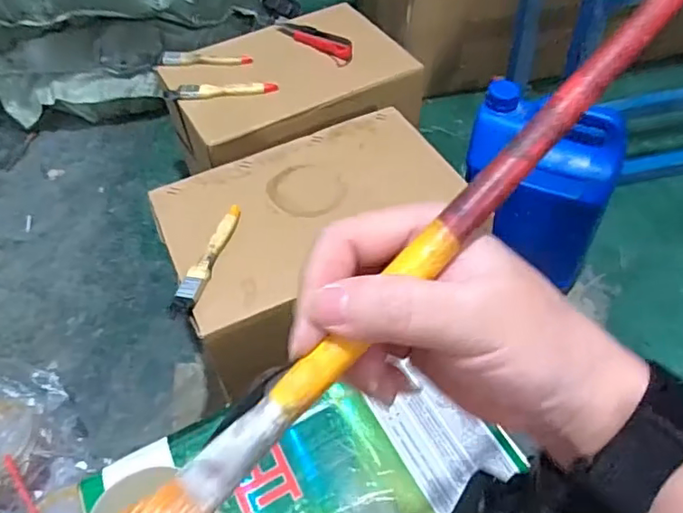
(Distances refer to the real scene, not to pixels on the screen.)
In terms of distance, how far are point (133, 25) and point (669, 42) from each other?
1084mm

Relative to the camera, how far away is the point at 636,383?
20.2cm

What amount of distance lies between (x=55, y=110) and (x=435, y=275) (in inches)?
46.67

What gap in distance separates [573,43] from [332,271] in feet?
2.26

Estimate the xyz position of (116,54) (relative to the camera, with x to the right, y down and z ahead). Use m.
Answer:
(-0.444, -0.397, 1.112)

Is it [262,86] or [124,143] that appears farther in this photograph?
[124,143]

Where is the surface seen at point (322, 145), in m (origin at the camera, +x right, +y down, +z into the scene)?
(-0.024, -0.144, 0.734)

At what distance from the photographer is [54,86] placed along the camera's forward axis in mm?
1102

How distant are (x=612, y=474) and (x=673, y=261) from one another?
32.70 inches

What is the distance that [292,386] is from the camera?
195 millimetres

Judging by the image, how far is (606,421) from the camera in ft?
0.65

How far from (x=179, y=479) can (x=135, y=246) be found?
86.3 cm

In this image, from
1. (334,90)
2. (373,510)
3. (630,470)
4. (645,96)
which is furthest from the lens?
(645,96)

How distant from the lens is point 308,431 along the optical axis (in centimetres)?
49.9

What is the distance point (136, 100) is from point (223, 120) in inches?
20.13

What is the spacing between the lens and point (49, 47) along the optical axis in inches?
44.17

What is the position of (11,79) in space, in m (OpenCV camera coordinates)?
(-0.660, -0.354, 1.127)

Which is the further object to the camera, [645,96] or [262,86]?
[645,96]

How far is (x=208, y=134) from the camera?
2.510 ft

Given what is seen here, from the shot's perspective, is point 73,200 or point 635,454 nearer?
point 635,454

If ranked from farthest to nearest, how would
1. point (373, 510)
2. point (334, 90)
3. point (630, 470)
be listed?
point (334, 90) → point (373, 510) → point (630, 470)

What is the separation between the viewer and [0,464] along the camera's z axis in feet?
2.09

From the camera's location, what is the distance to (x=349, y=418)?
0.51m
